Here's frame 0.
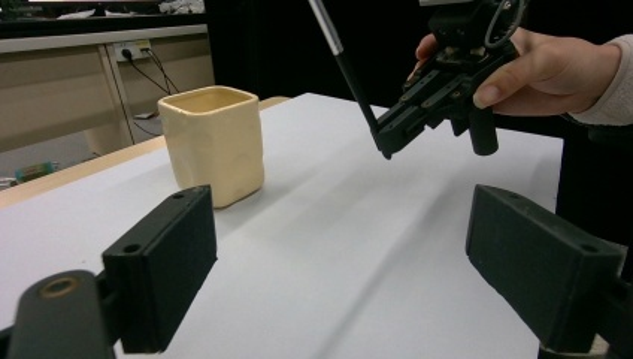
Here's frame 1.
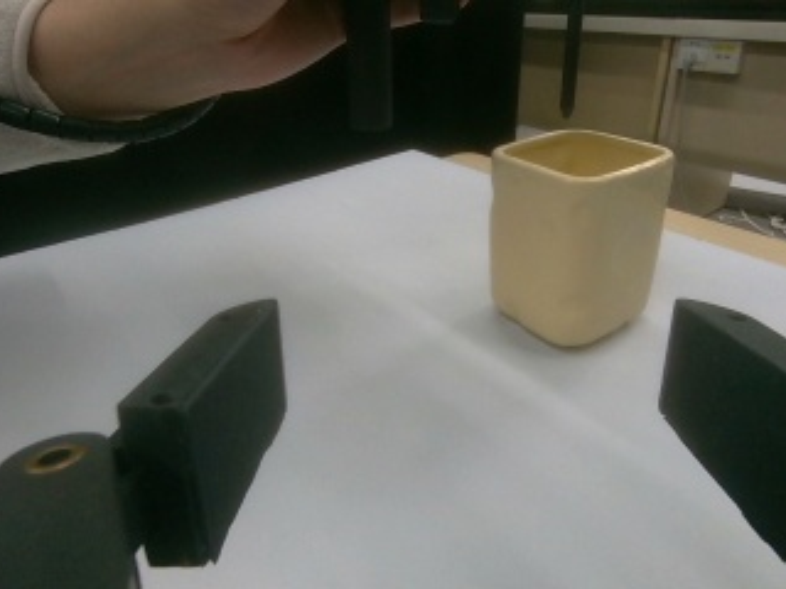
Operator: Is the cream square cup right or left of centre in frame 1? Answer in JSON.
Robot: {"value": "right"}
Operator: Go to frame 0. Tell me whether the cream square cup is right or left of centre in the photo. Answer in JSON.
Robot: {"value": "left"}
